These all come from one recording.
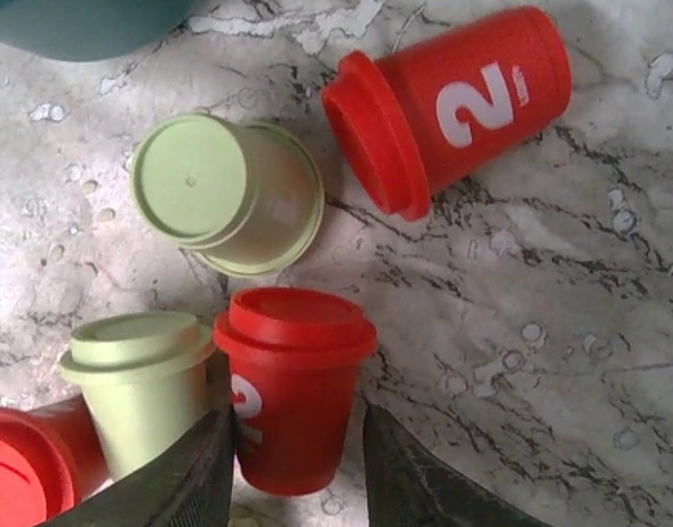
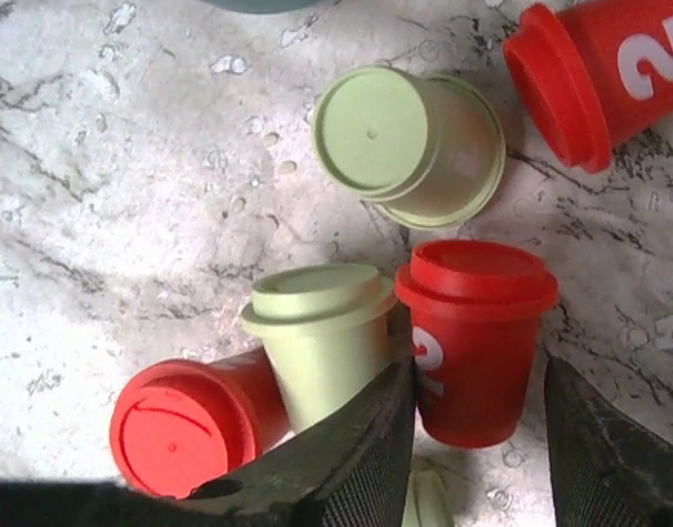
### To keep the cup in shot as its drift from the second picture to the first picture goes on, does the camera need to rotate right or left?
left

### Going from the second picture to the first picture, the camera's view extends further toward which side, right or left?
right

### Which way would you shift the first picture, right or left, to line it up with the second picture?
right

